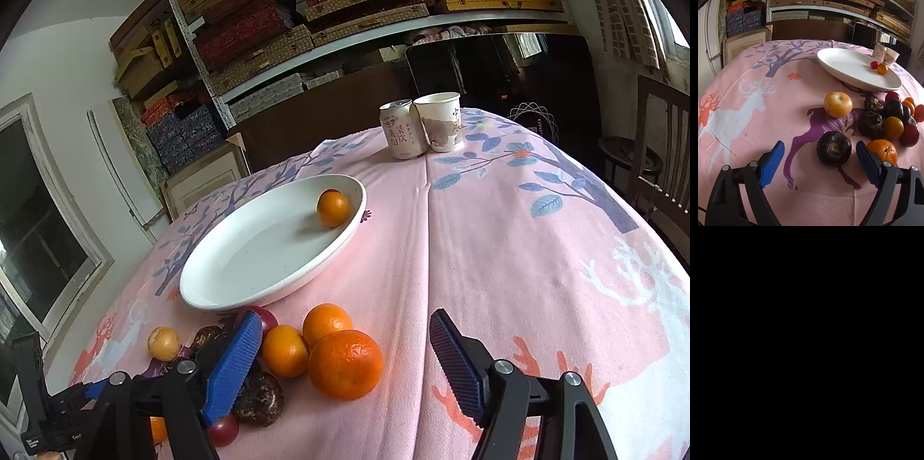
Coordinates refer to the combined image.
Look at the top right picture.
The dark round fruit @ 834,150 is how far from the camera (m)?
0.109
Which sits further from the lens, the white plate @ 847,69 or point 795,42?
point 795,42
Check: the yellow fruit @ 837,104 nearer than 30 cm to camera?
yes
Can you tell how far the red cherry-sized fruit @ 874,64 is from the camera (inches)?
11.3
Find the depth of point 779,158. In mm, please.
99
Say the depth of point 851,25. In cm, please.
79.8
